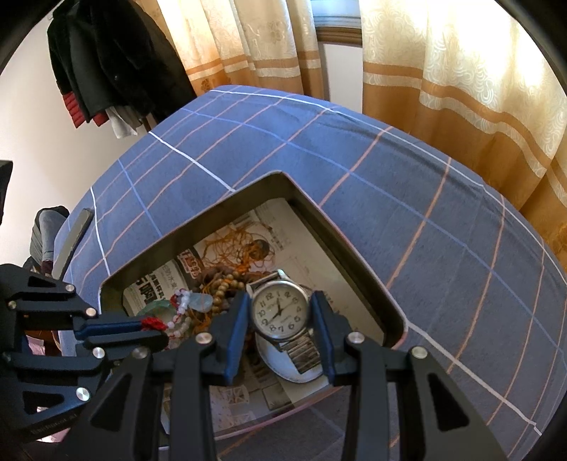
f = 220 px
**Question:** Does the spot at (376, 90) appear closer to the camera than the silver wristwatch at (278, 310) in this picture?
**Answer:** No

**Question:** Depth-wise, which is further back, the spot at (165, 361) or the small white dish at (283, 361)?
**Answer:** small white dish at (283, 361)

**Question:** Which sits further from the lens, the spot at (195, 372) or the spot at (315, 157)?
**Answer:** spot at (315, 157)

**Question:** what is distance between the small white dish at (283, 361) and the spot at (165, 361)
Answer in mm. Just the number.
**Answer:** 91

**Question:** How far would I have to move to get from the silver wristwatch at (278, 310) to the spot at (127, 180) in a straight line, in mm? Just the number.
**Answer:** 350

**Question:** Let me know how far beyond the spot at (184, 310) the spot at (127, 180) sits along the viewing direction. Answer in mm. Just the number.
**Answer:** 158

